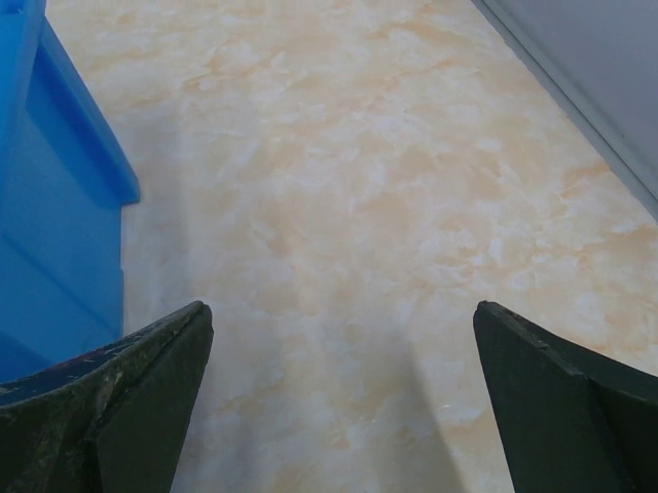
- pixel column 73, row 305 depth (from camera): 0.174 m
- pixel column 575, row 224 camera distance: 0.244 m
- pixel column 523, row 22 or pixel column 367, row 238 in front: pixel column 367, row 238
- excess range of pixel column 102, row 97 relative to pixel column 605, row 288: 0.092 m
- distance from pixel column 523, row 22 to pixel column 575, row 224: 0.236 m
